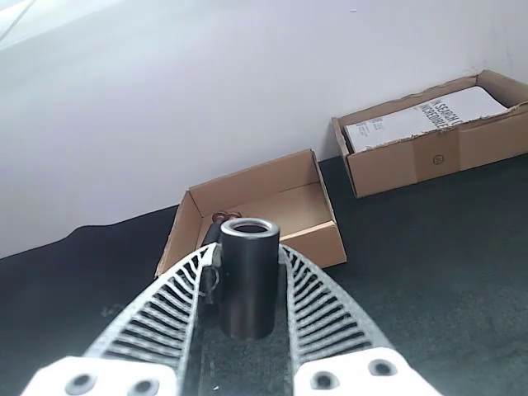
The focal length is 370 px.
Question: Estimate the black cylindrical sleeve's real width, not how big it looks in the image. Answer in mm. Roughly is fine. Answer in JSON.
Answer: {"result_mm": 19}

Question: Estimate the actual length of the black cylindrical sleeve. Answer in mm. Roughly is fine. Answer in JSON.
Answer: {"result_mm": 40}

